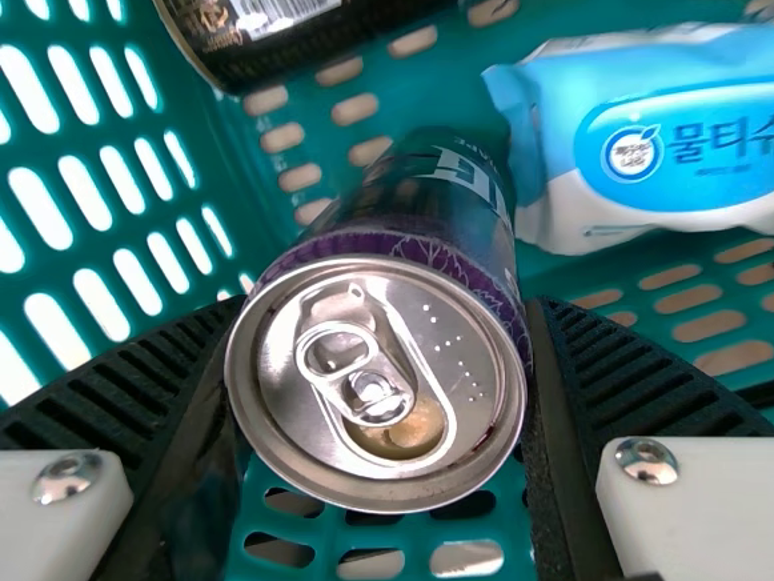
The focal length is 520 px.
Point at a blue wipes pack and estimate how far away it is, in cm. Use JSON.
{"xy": [688, 127], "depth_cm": 17.6}
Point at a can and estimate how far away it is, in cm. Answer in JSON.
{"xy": [253, 19], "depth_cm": 16.5}
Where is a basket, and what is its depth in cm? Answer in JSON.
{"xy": [155, 189], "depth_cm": 19.9}
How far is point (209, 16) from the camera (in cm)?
16.5
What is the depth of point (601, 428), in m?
0.081
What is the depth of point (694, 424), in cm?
7.9
